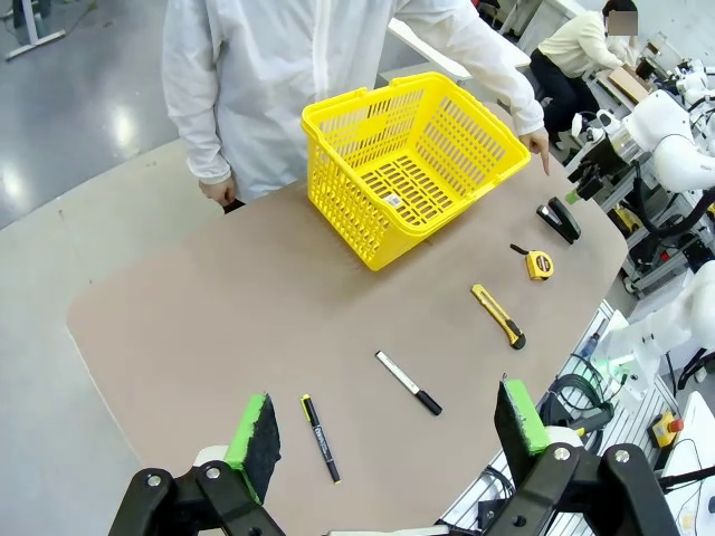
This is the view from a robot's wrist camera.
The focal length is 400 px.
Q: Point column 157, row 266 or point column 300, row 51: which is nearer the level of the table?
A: Point column 157, row 266
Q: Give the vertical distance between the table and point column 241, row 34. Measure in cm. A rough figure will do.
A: Around 26cm
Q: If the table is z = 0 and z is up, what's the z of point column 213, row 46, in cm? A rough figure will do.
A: Around 23cm
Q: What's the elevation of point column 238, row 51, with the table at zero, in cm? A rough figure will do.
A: Around 23cm
